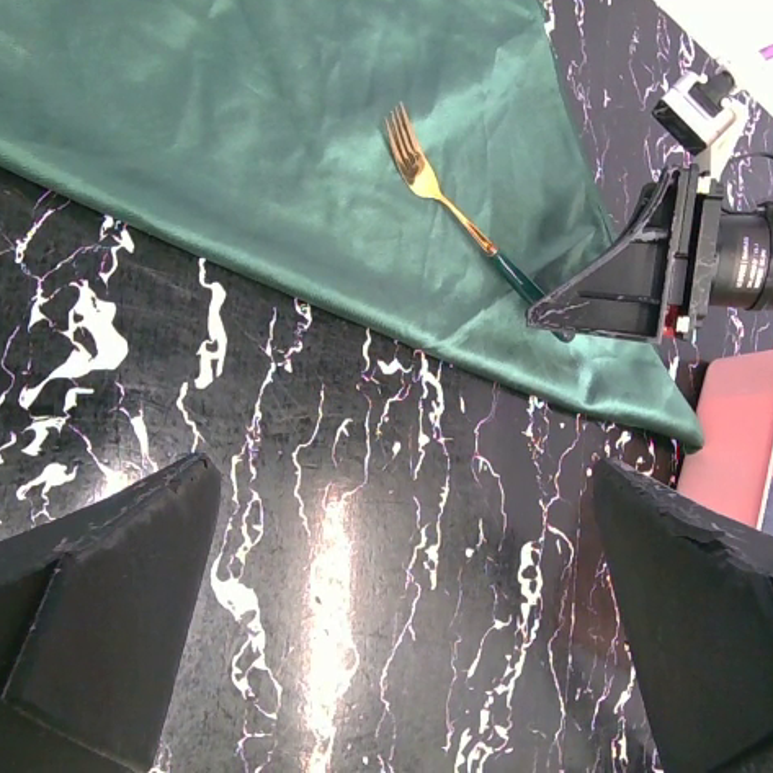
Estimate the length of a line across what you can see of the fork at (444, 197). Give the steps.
True size: about 14.2 cm
Endpoints: (386, 119), (514, 290)
Apparent size = sqrt((514 - 386)^2 + (290 - 119)^2) = 214 px
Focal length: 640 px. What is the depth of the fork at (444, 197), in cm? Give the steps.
Depth = focal length * true size / apparent size = 640 * 14.2 / 214 = 42.5 cm
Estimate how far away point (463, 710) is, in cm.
40.3
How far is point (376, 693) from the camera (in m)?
0.363
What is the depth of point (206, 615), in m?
0.303
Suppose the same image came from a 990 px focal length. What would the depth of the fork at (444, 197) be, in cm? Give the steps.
Depth = focal length * true size / apparent size = 990 * 14.2 / 214 = 65.7 cm
